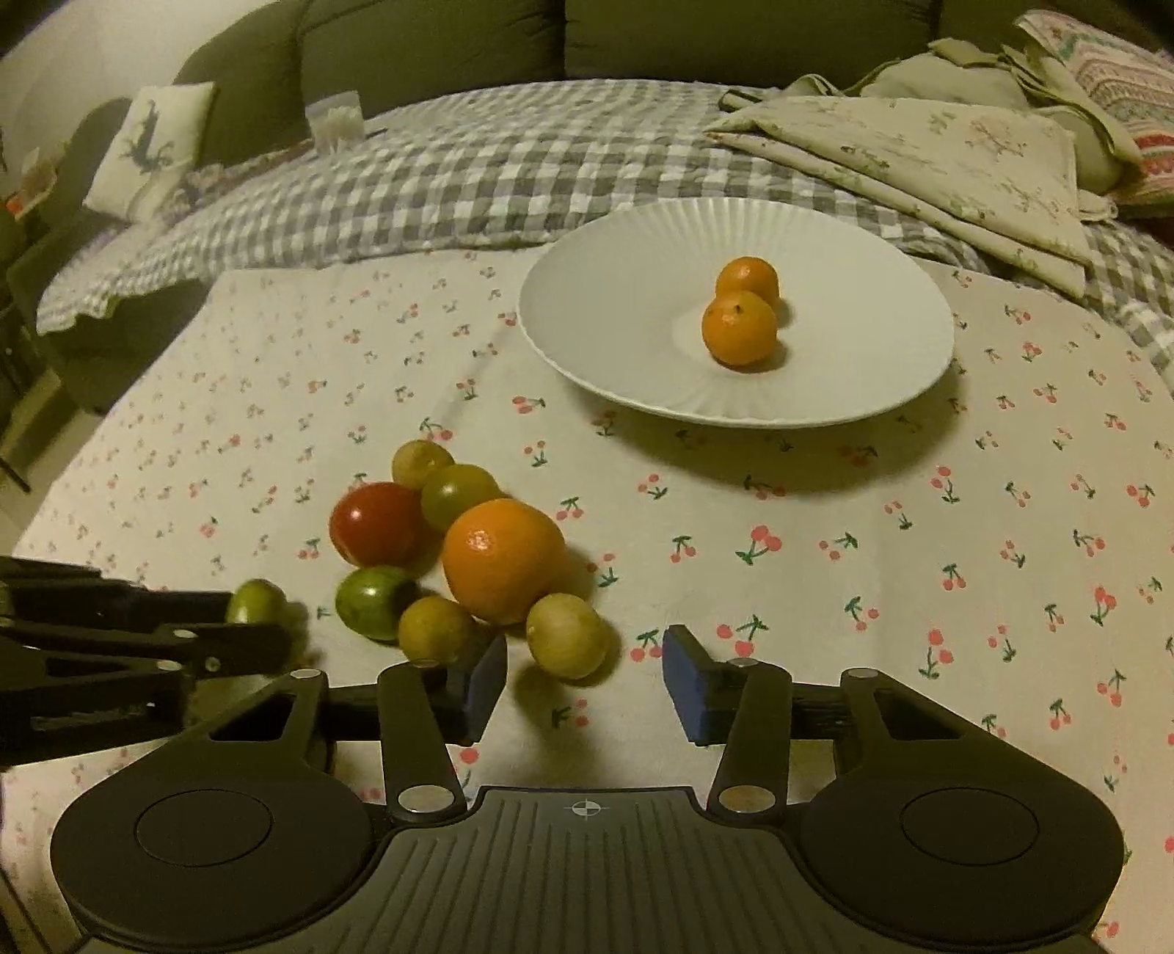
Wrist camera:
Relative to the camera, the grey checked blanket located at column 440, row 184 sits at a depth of 37.5 centimeters.
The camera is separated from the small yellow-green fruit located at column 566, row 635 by 16.4 centimeters.
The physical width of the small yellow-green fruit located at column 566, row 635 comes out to 2.9 centimeters.
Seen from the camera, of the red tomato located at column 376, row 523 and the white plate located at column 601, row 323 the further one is the white plate.
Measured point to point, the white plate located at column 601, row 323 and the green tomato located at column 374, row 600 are 17.0 centimeters apart.
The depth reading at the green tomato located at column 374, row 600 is 17.8 centimeters.
